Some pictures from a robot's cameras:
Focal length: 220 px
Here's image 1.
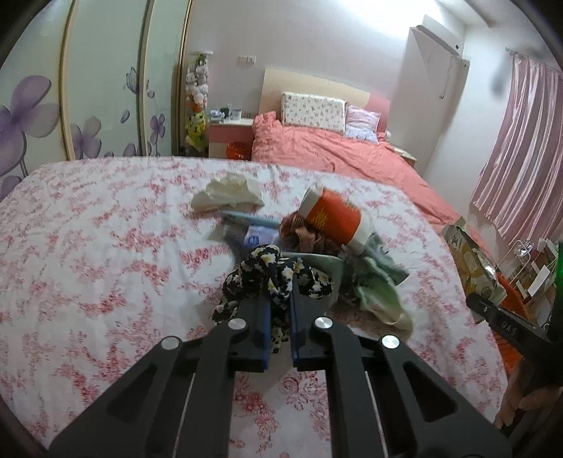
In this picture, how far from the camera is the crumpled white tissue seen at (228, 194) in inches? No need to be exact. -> 12 in
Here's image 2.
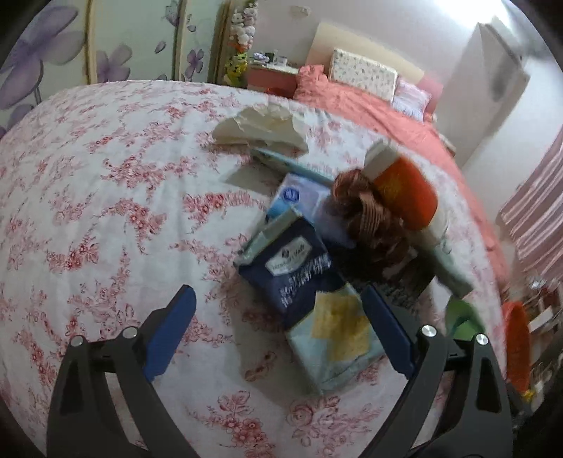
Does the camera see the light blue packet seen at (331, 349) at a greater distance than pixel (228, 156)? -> nope
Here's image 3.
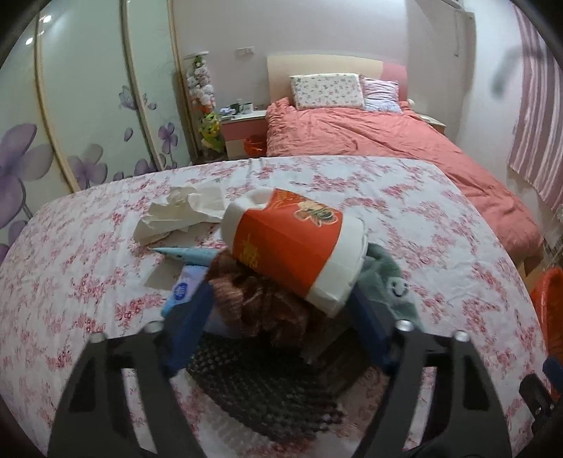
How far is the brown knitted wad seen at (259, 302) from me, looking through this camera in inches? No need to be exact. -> 4 in
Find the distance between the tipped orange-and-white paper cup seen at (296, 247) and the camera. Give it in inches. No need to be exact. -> 4 in
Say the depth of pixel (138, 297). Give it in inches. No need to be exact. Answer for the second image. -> 5 in
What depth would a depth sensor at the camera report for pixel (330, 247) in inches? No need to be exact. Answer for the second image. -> 6 in
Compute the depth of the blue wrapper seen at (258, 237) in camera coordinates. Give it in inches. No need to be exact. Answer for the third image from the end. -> 10 in
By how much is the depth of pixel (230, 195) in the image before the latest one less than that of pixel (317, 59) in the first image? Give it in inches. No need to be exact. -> 61 in
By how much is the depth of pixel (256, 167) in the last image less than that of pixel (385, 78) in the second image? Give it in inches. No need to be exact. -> 46 in
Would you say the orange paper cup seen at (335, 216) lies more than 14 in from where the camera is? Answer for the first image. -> nope
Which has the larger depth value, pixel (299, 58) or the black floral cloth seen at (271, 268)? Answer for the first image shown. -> pixel (299, 58)
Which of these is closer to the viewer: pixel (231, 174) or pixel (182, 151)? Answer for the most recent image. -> pixel (231, 174)
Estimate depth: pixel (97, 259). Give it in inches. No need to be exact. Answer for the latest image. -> 8 in
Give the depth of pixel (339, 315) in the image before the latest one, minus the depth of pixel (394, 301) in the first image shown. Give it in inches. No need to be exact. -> -4 in
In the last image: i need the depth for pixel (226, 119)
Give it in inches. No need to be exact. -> 69 in
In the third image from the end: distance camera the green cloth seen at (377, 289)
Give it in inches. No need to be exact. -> 8 in
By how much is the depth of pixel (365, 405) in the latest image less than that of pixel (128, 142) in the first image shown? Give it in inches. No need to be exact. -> 40 in
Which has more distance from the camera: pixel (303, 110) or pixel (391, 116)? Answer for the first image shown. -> pixel (391, 116)
